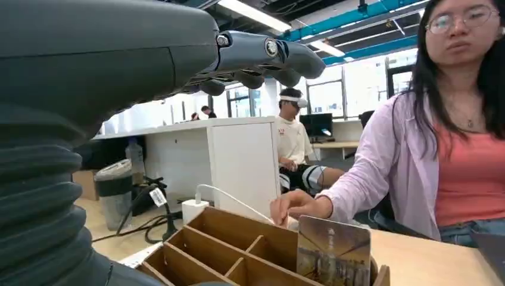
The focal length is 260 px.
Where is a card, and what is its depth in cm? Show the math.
Location: (333, 251)
Opposite edges: (297, 250), (370, 254)
Size in the image = sqrt((370 - 297)^2 + (254 - 250)^2) = 73 px
Physical size: about 5.3 cm
Distance = focal length * physical size / size in the image = 260 * 5.3 / 73 = 18.9 cm
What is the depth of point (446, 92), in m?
0.602
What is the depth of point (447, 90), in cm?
60.0
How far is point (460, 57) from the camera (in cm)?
55.2
